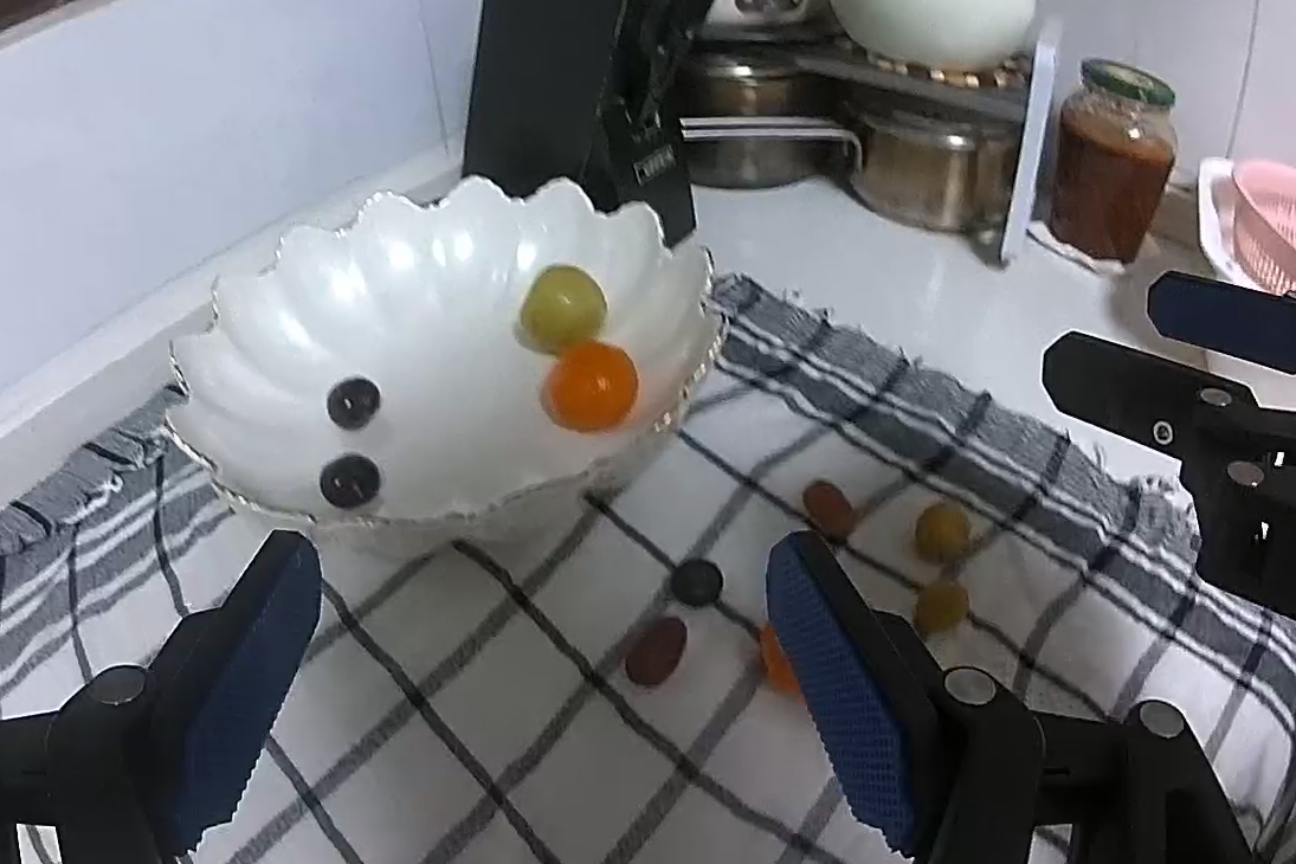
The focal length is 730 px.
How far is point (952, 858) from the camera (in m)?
0.05
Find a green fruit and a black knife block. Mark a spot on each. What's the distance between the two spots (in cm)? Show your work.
Green fruit: at (561, 308), depth: about 39.0 cm
Black knife block: at (588, 68), depth: about 40.3 cm
Offset across the image: about 14.3 cm
Depth offset = 40.3 - 39.0 = 1.3 cm
Distance = sqrt(offset across the image^2 + depth offset^2) = sqrt(14.3^2 + 1.3^2) = 14.4 cm
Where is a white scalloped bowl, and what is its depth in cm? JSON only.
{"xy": [411, 281], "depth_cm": 46.3}
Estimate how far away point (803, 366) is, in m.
0.39
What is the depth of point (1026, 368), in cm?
36.9
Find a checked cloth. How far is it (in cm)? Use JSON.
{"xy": [494, 790], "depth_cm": 22.9}
